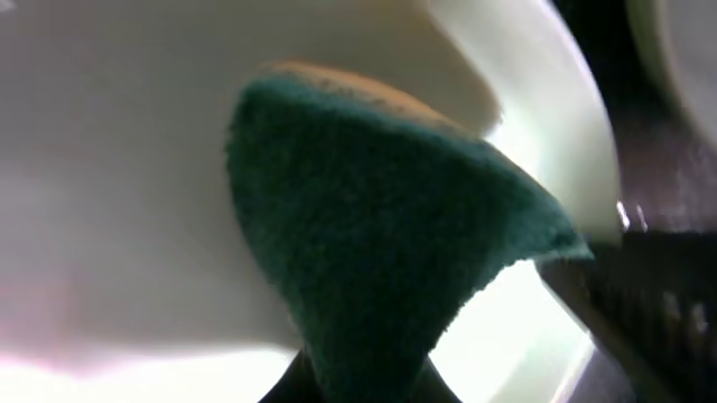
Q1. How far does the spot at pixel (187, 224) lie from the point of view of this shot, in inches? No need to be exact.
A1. 3 inches

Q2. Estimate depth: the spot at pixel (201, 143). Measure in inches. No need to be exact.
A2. 3 inches

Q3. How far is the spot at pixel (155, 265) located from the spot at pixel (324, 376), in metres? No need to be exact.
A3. 0.05 metres

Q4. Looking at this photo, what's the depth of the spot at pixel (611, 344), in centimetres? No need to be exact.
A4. 8 centimetres

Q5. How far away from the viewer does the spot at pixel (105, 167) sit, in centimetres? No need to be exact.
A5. 7 centimetres

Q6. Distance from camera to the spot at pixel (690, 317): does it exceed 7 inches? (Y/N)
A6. N

